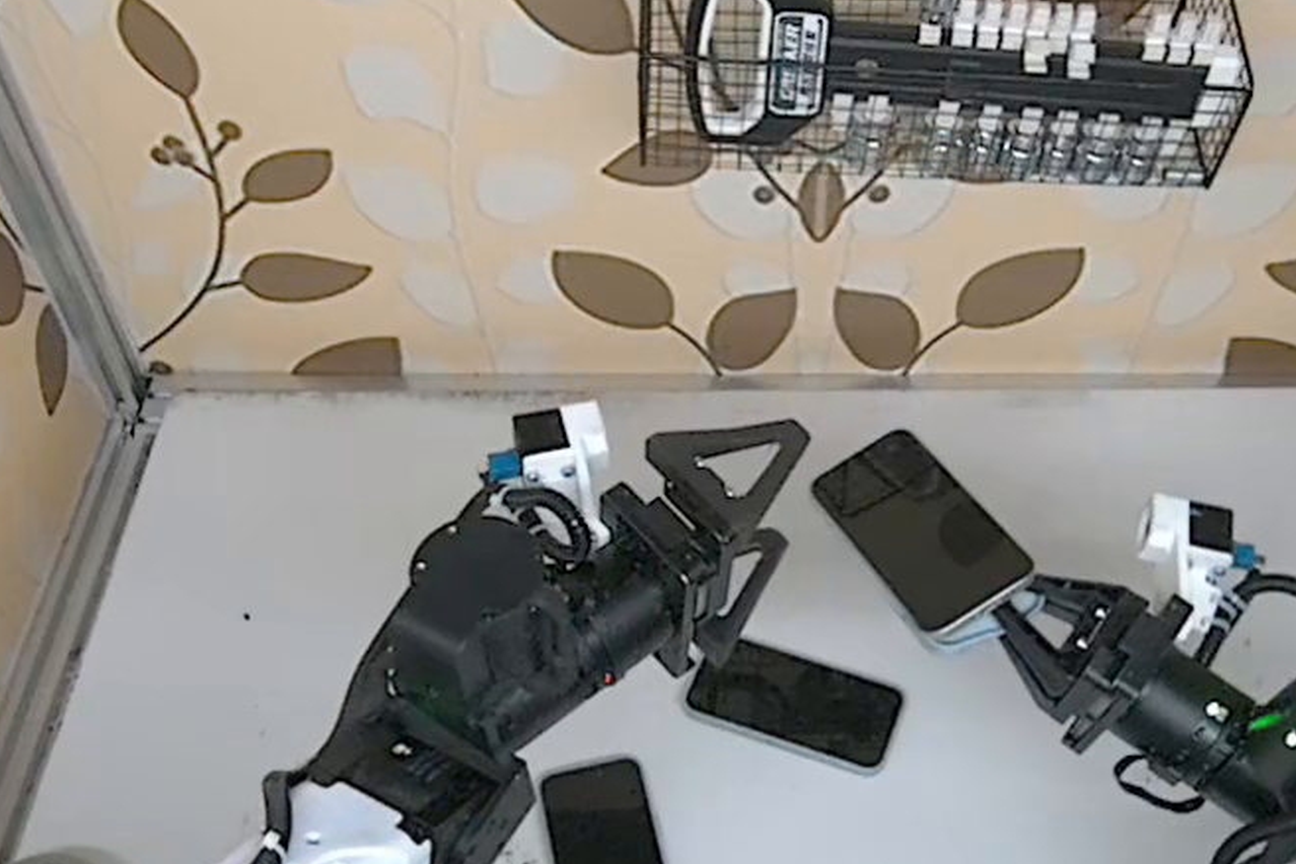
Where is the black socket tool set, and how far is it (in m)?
(967, 85), 0.850 m
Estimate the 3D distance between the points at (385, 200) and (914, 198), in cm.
40.9
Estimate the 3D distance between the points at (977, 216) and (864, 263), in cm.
9.7
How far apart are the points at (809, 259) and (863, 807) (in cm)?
44.7
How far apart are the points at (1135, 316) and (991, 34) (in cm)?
43.0
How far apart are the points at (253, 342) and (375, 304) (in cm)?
12.3
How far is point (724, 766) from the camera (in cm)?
100.3
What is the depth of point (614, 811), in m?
0.977
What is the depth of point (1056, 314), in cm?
120.0
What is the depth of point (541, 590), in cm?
60.9
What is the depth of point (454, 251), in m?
1.157
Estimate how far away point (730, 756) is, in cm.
100.3
